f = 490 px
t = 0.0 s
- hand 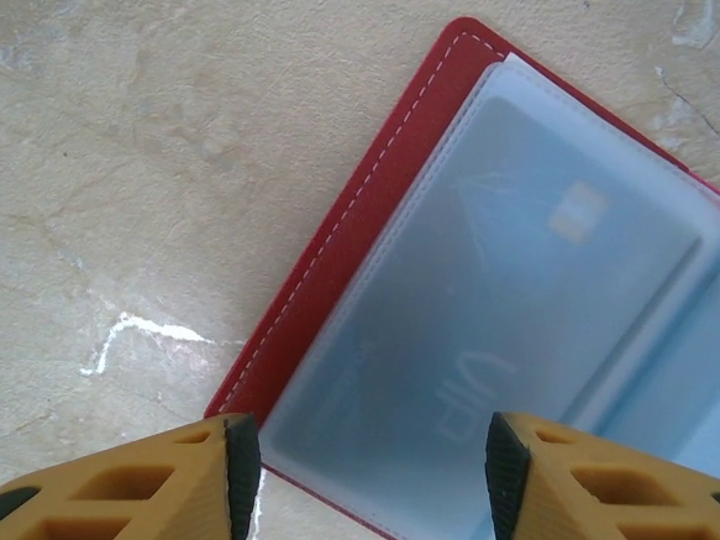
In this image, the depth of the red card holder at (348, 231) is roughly 4.0 inches.
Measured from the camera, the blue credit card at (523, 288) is 3.9 inches away.
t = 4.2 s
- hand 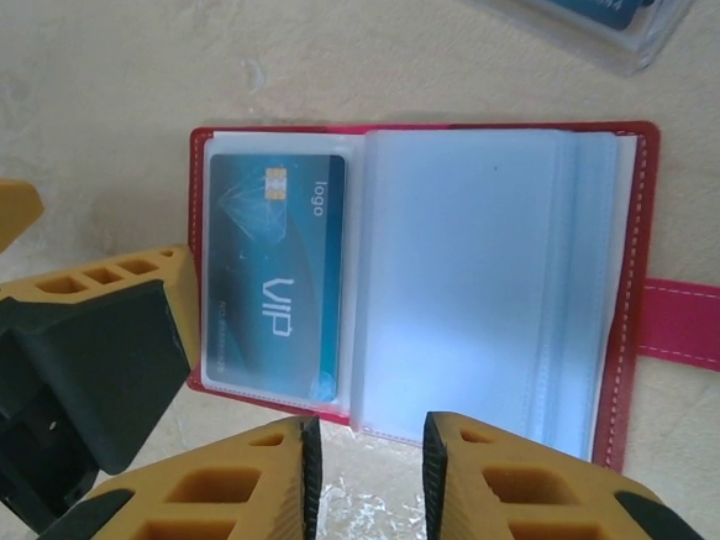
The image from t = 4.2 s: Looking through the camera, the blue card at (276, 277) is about 6.9 inches away.
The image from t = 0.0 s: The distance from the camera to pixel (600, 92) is 4.0 inches.
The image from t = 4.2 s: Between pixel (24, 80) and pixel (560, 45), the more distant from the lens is pixel (24, 80).
